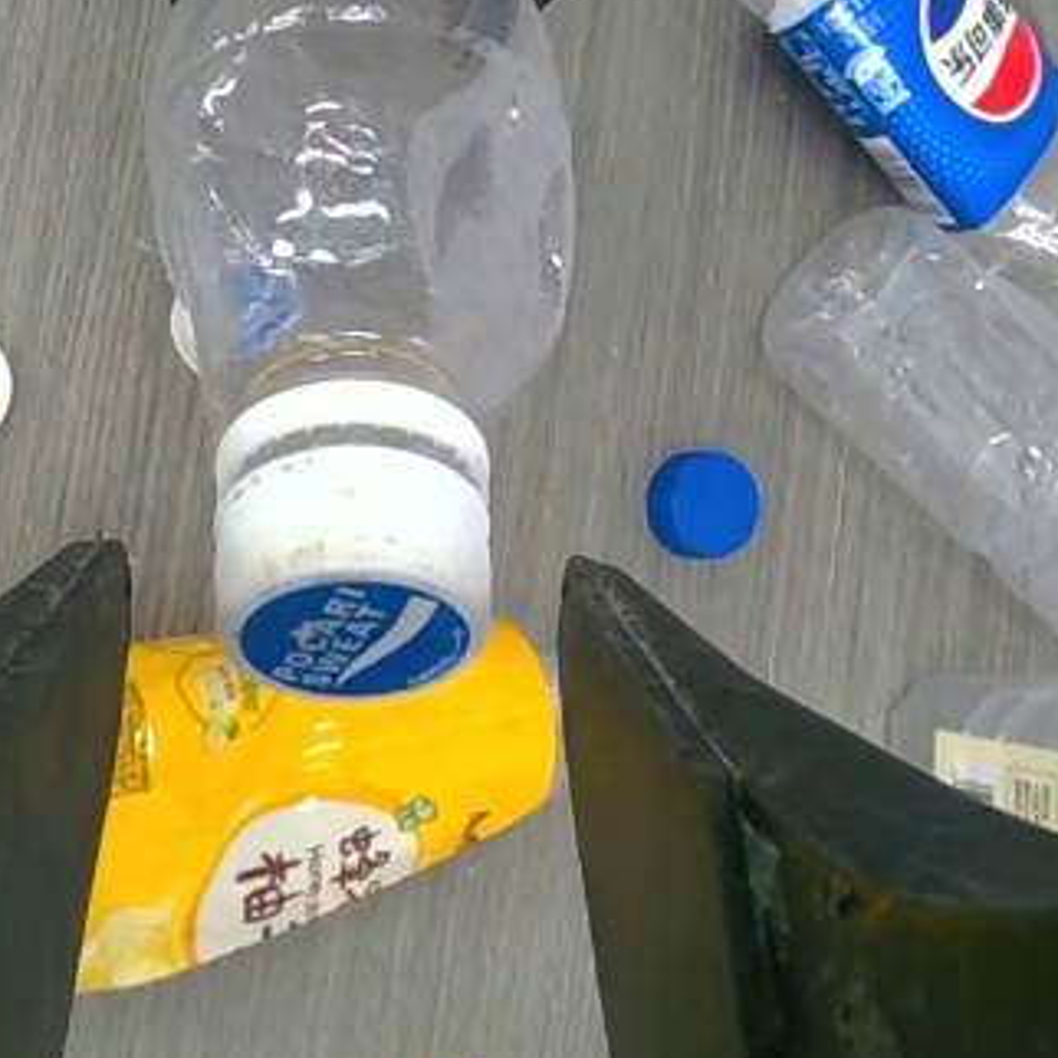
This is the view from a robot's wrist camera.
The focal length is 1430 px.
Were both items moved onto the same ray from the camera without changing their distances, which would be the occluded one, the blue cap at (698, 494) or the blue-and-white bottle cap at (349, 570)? The blue cap.
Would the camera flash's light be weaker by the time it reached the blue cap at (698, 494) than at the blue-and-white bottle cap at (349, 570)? Yes.
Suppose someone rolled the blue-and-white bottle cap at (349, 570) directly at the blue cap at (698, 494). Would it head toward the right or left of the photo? Right.
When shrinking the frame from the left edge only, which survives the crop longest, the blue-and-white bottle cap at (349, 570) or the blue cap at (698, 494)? The blue cap.
